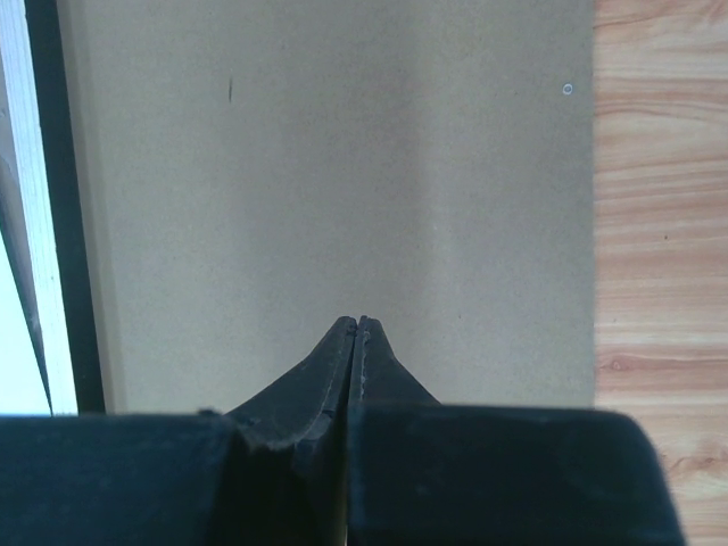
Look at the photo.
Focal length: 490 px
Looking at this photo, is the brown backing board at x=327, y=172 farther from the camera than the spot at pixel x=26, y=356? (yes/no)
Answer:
No
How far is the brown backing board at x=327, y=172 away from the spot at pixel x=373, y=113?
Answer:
3.6cm
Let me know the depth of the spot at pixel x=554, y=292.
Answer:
23.8cm
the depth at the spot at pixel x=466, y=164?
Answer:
23.0cm
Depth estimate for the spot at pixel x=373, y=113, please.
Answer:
23.1cm
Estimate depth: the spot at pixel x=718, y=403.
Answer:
24.1cm
